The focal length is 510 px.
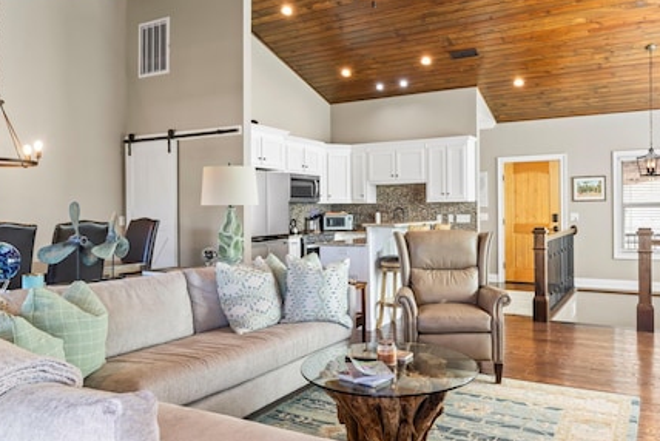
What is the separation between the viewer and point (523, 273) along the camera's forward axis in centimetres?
850

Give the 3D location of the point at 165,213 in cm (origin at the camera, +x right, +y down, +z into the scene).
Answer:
(-180, -8, 579)

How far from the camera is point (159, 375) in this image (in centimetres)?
241

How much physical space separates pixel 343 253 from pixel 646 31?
4171 mm

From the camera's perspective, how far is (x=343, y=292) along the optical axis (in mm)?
3517

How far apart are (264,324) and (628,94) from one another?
620 cm

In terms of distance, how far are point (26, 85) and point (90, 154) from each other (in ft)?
2.91

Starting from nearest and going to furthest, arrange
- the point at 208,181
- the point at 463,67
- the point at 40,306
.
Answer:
the point at 40,306 → the point at 208,181 → the point at 463,67

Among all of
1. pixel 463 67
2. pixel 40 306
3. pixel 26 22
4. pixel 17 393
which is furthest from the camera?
pixel 463 67

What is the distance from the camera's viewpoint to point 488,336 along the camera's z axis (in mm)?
3411

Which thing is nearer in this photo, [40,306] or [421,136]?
[40,306]

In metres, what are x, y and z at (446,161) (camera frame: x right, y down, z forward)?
(1.61, -0.82, 6.85)

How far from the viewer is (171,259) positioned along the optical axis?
5.74 meters

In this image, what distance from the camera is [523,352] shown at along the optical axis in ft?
13.6

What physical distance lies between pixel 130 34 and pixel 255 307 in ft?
14.1

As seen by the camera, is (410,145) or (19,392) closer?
(19,392)

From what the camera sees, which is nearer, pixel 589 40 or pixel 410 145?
pixel 589 40

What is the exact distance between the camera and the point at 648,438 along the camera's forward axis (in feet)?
8.27

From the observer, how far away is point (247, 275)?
10.9 ft

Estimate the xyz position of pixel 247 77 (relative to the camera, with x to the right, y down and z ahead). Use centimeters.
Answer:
(-84, -147, 530)

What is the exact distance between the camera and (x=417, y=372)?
2396mm

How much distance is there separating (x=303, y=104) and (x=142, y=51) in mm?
2330

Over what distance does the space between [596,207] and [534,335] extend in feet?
12.5
